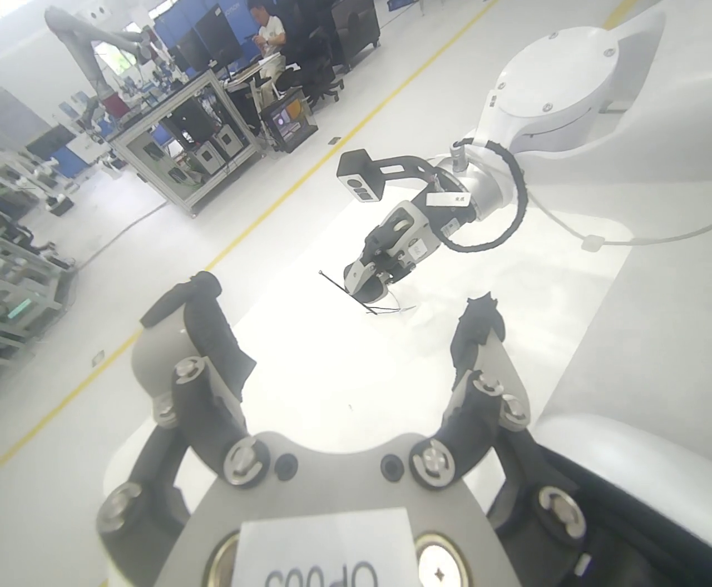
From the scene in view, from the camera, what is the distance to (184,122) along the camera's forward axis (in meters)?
2.731

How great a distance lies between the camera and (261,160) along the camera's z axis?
3045mm

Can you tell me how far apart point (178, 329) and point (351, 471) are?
0.074 m

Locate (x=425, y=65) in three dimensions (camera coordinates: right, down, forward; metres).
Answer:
(0.885, -2.397, 2.635)

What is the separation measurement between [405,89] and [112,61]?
125.42 inches

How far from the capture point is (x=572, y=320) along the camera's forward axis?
36.6cm

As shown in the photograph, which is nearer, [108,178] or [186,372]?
[186,372]

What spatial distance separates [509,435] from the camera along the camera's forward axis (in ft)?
0.257

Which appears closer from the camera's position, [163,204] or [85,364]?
[85,364]

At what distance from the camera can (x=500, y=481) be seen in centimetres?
30.4

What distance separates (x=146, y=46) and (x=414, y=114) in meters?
2.759

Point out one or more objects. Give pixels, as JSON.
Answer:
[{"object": "zip tie", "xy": [338, 285]}]

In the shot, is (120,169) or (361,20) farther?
(120,169)

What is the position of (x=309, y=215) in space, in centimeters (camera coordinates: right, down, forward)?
(-27.2, -62.9, 205.3)

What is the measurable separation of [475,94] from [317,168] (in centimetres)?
143.3

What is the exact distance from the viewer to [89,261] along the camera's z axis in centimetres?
341.9

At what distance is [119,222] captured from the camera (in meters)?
3.745

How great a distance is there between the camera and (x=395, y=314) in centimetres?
48.6
